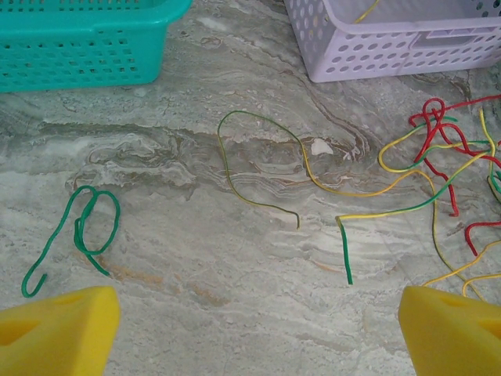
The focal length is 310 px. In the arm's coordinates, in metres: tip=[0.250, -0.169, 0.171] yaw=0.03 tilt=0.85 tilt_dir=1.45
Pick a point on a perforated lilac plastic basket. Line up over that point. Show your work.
Perforated lilac plastic basket: at (409, 37)
Going straight down, the gripper lands at: (226, 310)
Error right in the picture ≈ 0.150 m
Error up in the picture ≈ 0.223 m
Picture right, in the arm's axes = (cos(yaw), sin(yaw)) = (cos(0.03), sin(0.03)) = (1.000, 0.030)
Picture up, in the arm's axes = (-sin(yaw), cos(yaw)) = (-0.030, 1.000)
Move = error right × picture right + error up × picture up = 0.150 × (1.000, 0.030) + 0.223 × (-0.030, 1.000) = (0.143, 0.228) m
Goal = tip + move = (0.250, -0.169) + (0.143, 0.228) = (0.393, 0.059) m
Length of the move = √(0.143² + 0.228²) = 0.269 m
Lined up to begin with (within 0.02 m)? 0.269 ≥ 0.02, so no
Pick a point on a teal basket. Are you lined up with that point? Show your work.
Teal basket: at (37, 58)
Going straight down, the gripper lands at: (226, 310)
Error right in the picture ≈ -0.147 m
Error up in the picture ≈ 0.168 m
Picture right, in the arm's axes = (cos(yaw), sin(yaw)) = (cos(0.03), sin(0.03)) = (1.000, 0.030)
Picture up, in the arm's axes = (-sin(yaw), cos(yaw)) = (-0.030, 1.000)
Move = error right × picture right + error up × picture up = -0.147 × (1.000, 0.030) + 0.168 × (-0.030, 1.000) = (-0.152, 0.164) m
Goal = tip + move = (0.250, -0.169) + (-0.152, 0.164) = (0.098, -0.005) m
Length of the move = √((-0.152)² + 0.164²) = 0.224 m
Lined up (within 0.02 m)? 0.224 ≥ 0.02, so no
